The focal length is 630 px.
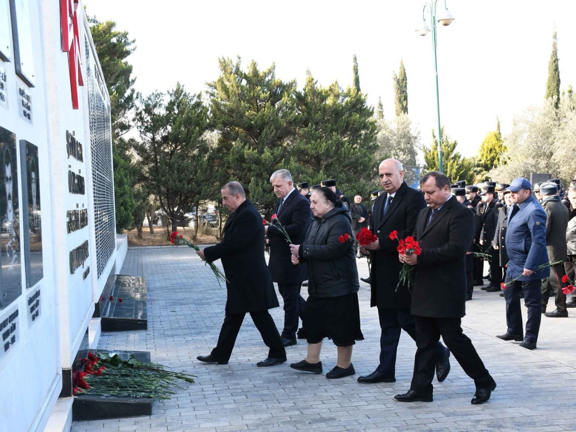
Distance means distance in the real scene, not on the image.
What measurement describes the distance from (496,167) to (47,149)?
57982 mm

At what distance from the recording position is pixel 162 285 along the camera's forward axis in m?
14.1

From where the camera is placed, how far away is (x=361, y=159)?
33248 mm

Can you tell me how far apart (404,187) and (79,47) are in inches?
144

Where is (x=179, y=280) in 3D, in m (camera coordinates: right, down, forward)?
(-2.56, 1.53, 15.06)

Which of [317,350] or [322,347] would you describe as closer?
[317,350]

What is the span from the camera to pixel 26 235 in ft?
11.0

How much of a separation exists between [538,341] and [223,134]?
27419 mm

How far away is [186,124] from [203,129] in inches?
35.5

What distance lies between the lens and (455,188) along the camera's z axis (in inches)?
531

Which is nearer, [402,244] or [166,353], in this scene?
[402,244]

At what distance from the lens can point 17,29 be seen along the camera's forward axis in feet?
11.3

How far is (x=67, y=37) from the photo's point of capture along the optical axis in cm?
538

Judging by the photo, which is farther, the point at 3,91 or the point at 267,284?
the point at 267,284

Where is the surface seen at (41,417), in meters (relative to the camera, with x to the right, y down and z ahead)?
(-1.41, 1.15, 3.66)

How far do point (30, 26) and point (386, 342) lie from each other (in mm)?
3900

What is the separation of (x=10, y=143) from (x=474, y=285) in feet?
38.0

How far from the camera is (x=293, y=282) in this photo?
7473 millimetres

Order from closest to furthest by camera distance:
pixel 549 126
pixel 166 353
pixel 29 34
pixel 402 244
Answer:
pixel 29 34 < pixel 402 244 < pixel 166 353 < pixel 549 126

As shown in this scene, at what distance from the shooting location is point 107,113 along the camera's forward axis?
1226 centimetres

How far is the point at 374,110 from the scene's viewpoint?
36292 mm

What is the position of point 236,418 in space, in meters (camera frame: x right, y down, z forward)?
(-0.40, 1.57, 4.91)

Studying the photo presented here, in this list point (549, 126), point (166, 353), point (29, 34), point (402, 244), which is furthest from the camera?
point (549, 126)
